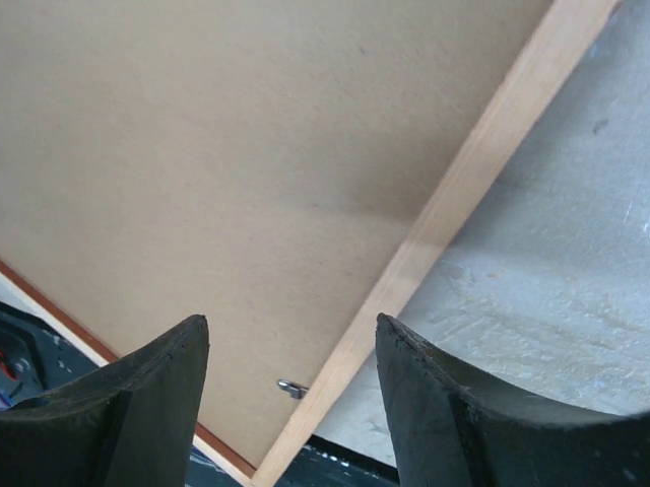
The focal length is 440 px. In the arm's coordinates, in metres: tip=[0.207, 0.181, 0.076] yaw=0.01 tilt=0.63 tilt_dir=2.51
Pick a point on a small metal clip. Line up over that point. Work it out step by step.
Small metal clip: at (295, 390)
Going straight down, the gripper lands at: (363, 253)
Offset right in the image: about -0.036 m
Offset up in the image: about -0.100 m
Image right, in the arm's axes = (cos(yaw), sin(yaw)) = (cos(0.01), sin(0.01)) = (1.000, 0.010)
Image up, in the arm's axes = (-sin(yaw), cos(yaw)) = (-0.010, 1.000)
Move = offset right * image right + offset up * image up = -0.036 * (1.000, 0.010) + (-0.100) * (-0.010, 1.000) = (-0.035, -0.100) m
New position = tip + move = (0.207, 0.181) + (-0.035, -0.100) = (0.172, 0.081) m
Distance to move = sqrt((-0.035)^2 + (-0.100)^2) = 0.106 m
Already lined up (within 0.02 m)? 0.106 >= 0.02, so no
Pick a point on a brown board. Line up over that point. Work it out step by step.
Brown board: at (202, 162)
Going straight down, the gripper lands at: (363, 253)
Offset right in the image: about -0.088 m
Offset up in the image: about 0.030 m
Image right, in the arm's axes = (cos(yaw), sin(yaw)) = (cos(0.01), sin(0.01)) = (1.000, 0.010)
Image up, in the arm's axes = (-sin(yaw), cos(yaw)) = (-0.010, 1.000)
Move = offset right * image right + offset up * image up = -0.088 * (1.000, 0.010) + 0.030 * (-0.010, 1.000) = (-0.088, 0.029) m
New position = tip + move = (0.207, 0.181) + (-0.088, 0.029) = (0.119, 0.210) m
Distance to move = sqrt((-0.088)^2 + 0.029^2) = 0.093 m
Already lined up (within 0.02 m)? 0.093 >= 0.02, so no
